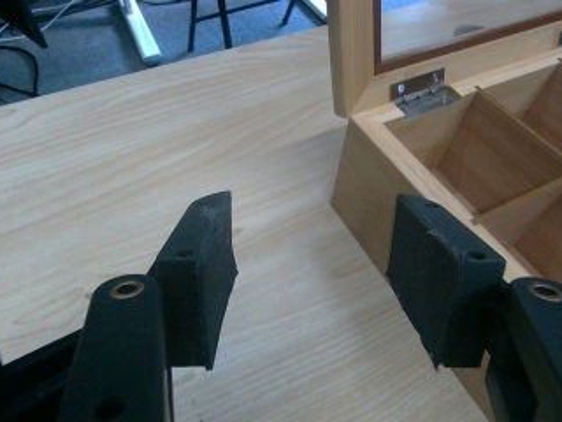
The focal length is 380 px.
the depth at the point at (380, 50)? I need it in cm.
18.9 cm
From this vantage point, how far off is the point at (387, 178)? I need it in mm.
186 mm
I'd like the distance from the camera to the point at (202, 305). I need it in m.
0.076 m
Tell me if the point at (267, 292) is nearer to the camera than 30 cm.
yes
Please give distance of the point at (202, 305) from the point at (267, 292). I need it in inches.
5.6 in
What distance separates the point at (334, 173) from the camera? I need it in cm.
27.2 cm
